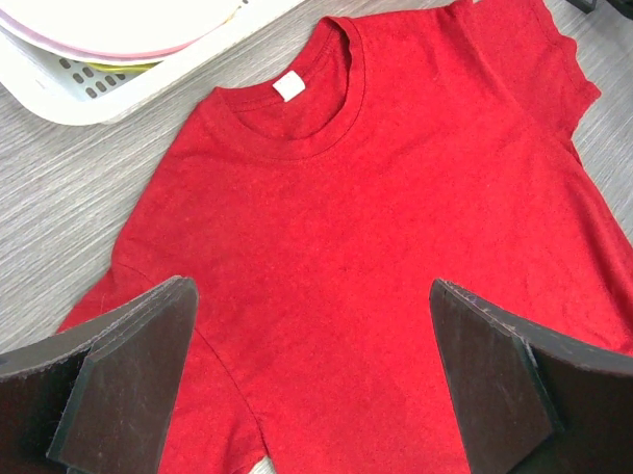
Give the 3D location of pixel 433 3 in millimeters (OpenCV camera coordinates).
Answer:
(137, -273, 471)

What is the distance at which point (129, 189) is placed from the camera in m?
0.343

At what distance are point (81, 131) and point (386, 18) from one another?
0.328 metres

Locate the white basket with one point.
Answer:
(93, 89)

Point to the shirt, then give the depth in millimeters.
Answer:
[384,245], 402 millimeters

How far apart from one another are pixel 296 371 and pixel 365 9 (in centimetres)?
38.2

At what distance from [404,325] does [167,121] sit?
29.0cm

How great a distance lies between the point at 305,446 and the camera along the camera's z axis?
349 millimetres

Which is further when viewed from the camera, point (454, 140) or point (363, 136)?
point (454, 140)

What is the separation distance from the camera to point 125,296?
0.322 metres

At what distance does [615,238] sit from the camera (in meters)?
0.488

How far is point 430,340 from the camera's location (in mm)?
400

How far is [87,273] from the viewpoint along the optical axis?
1.063ft

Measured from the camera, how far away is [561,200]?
47.7cm

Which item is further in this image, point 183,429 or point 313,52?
point 313,52

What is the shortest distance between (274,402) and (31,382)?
307 mm

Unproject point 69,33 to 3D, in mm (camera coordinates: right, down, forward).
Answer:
(-166, -137, 274)

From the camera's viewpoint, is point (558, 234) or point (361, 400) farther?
point (558, 234)

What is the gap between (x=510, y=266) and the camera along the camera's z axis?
0.442 m
